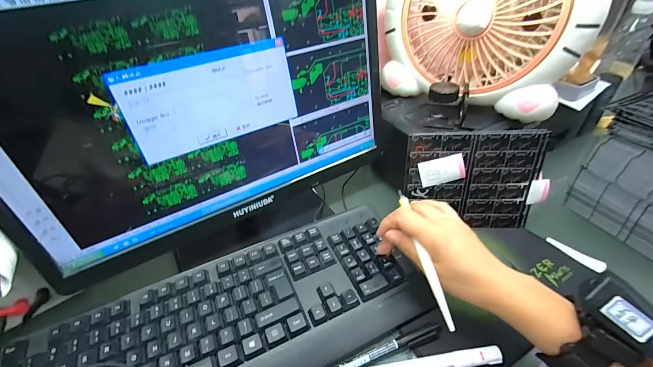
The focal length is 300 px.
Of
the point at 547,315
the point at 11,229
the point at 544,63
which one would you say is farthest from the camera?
the point at 544,63

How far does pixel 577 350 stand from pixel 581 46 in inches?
13.12

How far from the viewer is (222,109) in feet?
1.103

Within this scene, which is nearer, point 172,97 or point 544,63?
point 172,97

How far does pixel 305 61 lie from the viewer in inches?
14.24

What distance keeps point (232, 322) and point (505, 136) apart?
391 mm

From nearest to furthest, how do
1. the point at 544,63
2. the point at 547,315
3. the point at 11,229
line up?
the point at 547,315
the point at 11,229
the point at 544,63

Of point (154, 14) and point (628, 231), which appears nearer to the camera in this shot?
point (154, 14)

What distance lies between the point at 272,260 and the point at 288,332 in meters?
0.087

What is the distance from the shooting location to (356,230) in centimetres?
40.4

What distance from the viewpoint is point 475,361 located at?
0.976 ft

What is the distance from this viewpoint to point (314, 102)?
1.279 feet

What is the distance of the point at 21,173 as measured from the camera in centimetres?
27.1

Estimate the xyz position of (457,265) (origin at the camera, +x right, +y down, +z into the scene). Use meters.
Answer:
(0.120, 0.075, 0.278)

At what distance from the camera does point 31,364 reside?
29.2cm

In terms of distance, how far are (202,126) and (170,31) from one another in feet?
0.309

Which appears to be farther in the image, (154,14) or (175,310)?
(175,310)

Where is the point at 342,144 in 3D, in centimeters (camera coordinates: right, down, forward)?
(2.3, -5.7, 43.9)

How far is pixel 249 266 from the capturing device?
36.8 cm

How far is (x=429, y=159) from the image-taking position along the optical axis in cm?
40.6

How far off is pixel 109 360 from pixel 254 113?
29.0 cm

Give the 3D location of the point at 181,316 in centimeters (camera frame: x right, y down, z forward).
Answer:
(-15.4, 14.2, 32.4)

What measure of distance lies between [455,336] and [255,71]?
1.184 ft
